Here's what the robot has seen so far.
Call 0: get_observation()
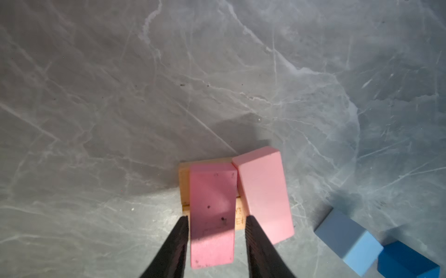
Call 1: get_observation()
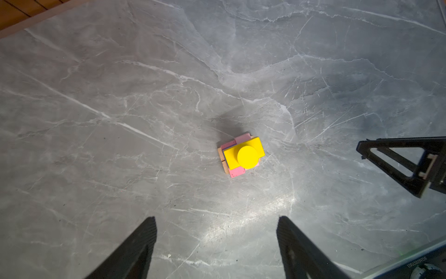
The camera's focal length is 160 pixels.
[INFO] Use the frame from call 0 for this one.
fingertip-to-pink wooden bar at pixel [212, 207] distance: 1.1cm
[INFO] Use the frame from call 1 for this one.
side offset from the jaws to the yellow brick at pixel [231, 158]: right by 2.5cm
